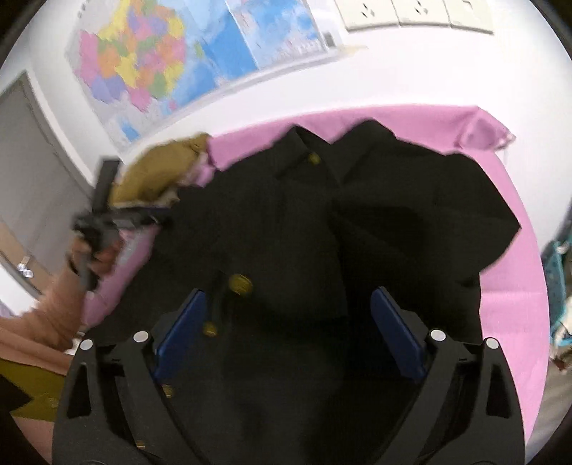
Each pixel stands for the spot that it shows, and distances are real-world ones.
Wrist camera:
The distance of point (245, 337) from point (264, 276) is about 2 inches.
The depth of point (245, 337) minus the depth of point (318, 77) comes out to -7 inches.
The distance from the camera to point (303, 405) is 4 inches.
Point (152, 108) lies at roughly 18 inches from the camera.
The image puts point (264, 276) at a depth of 7 inches.
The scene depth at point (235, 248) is 9 inches.
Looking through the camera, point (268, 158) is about 12 inches away.
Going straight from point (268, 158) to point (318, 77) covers 8 inches.
